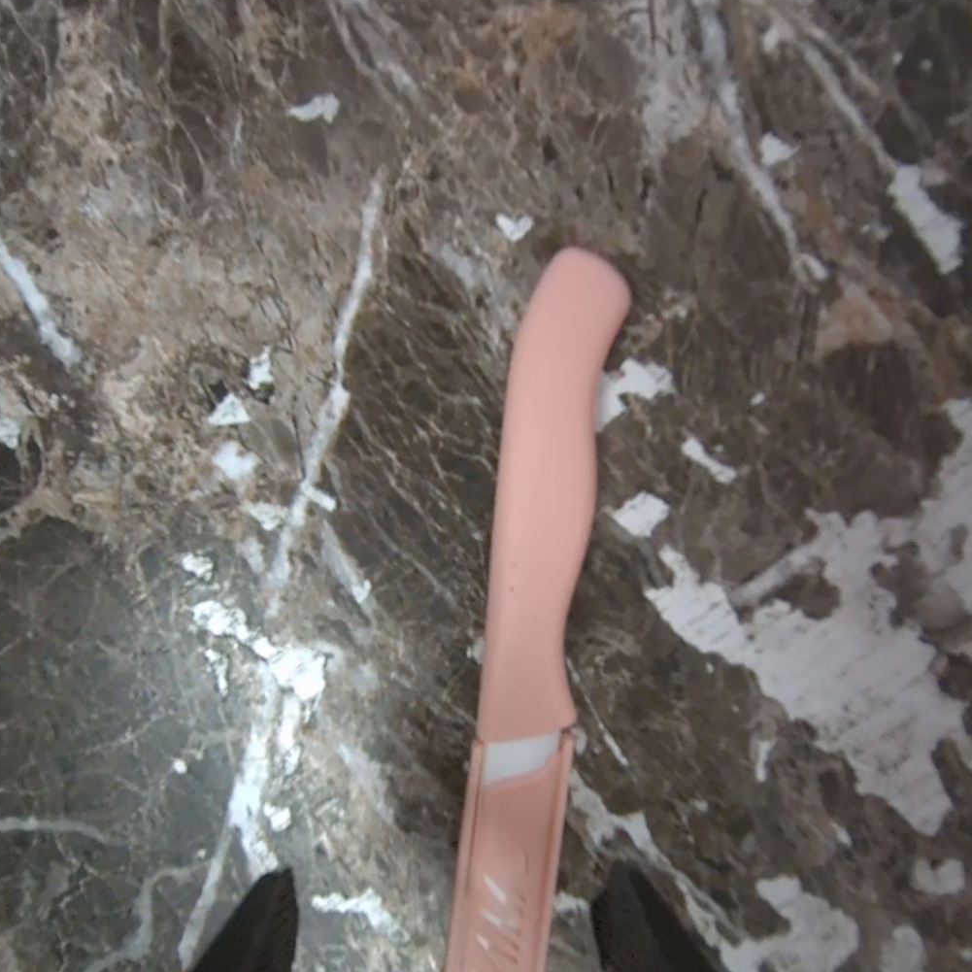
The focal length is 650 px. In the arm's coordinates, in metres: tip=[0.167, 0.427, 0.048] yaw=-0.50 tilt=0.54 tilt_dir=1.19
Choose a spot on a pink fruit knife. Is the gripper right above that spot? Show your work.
Pink fruit knife: at (513, 794)
Where the gripper would land: (459, 833)
Gap right in the picture ≈ 0.010 m
Gap up in the picture ≈ 0.008 m
Picture right, in the arm's axes = (cos(yaw), sin(yaw)) = (cos(-0.50), sin(-0.50)) = (0.878, -0.479)
Picture up, in the arm's axes = (-sin(yaw), cos(yaw)) = (0.479, 0.878)
Move = gap right · picture right + gap up · picture up = 0.010 · (0.878, -0.479) + 0.008 · (0.479, 0.878) = (0.013, 0.002) m
New position = tip + move = (0.167, 0.427) + (0.013, 0.002) = (0.180, 0.429) m
Length of the move = √(0.013² + 0.002²) = 0.013 m
Lined up (within 0.02 m)? 0.013 < 0.02, so yes
